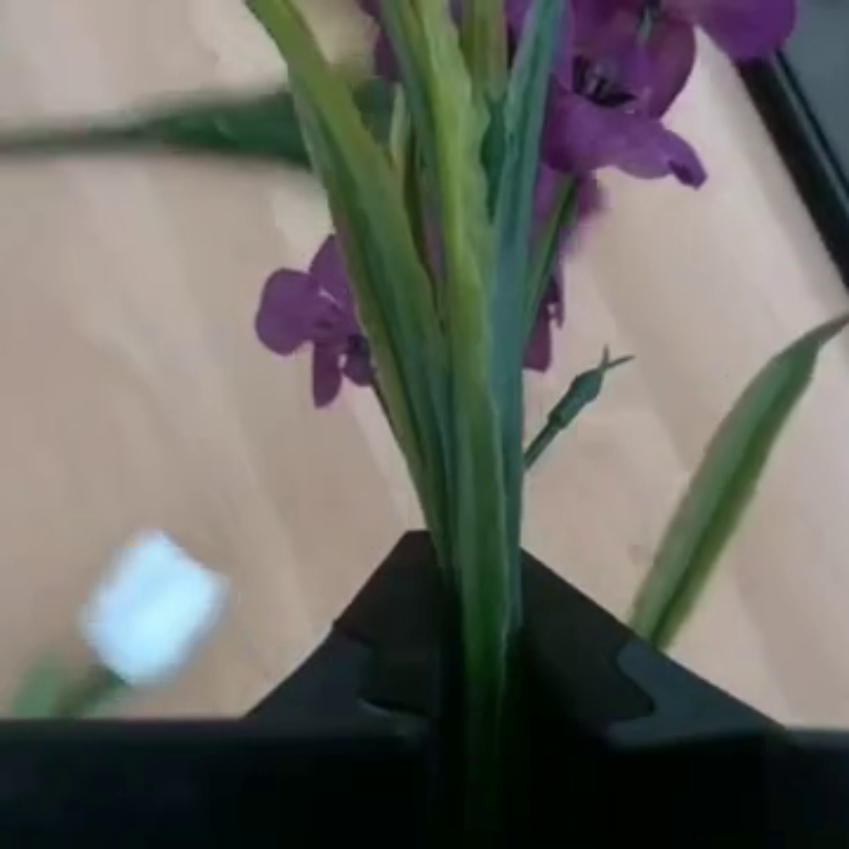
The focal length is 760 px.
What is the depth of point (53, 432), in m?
0.28
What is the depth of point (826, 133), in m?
0.43
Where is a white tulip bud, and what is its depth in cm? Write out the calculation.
Pixel: (156, 604)
Endpoints: (109, 669), (189, 559)
Size in the image = √((189 − 109)² + (669 − 559)²) = 136 px
Physical size ≈ 4.2 cm
Depth = focal length × physical size ÷ size in the image = 760 × 4.2 ÷ 136 = 23.5 cm
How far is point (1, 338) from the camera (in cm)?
27.8
